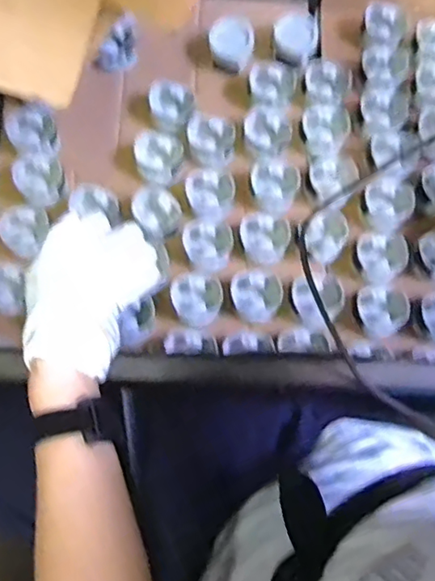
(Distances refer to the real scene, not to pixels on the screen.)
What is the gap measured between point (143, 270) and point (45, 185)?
0.474m

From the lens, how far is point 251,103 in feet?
3.213

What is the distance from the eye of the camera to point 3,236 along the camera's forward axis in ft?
2.894

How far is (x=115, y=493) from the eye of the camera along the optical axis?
1.298ft

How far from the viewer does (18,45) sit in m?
0.562

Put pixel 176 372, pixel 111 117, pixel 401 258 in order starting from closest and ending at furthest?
1. pixel 176 372
2. pixel 401 258
3. pixel 111 117

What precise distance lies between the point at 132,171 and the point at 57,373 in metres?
0.586

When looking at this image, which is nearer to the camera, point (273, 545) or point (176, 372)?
point (273, 545)

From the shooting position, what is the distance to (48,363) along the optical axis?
16.29 inches

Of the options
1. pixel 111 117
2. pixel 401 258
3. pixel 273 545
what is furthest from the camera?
pixel 111 117

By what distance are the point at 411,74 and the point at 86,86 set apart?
54.4 cm

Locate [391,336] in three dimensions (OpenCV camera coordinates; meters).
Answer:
(0.256, 0.068, 0.856)

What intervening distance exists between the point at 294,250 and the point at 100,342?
0.510 meters

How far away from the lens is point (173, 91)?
94.8 centimetres

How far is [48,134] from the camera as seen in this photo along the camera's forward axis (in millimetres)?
918

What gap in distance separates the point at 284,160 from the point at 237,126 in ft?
0.330

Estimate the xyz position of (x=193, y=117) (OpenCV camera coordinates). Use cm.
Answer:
(-3.9, -27.9, 94.3)

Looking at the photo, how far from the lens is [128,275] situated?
0.489m

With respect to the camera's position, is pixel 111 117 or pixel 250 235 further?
pixel 111 117

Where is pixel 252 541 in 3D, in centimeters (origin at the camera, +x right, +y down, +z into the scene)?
(2.7, 19.0, 43.0)

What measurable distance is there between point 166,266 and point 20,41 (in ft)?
1.274

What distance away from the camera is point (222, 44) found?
3.174 ft

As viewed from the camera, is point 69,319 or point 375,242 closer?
point 69,319
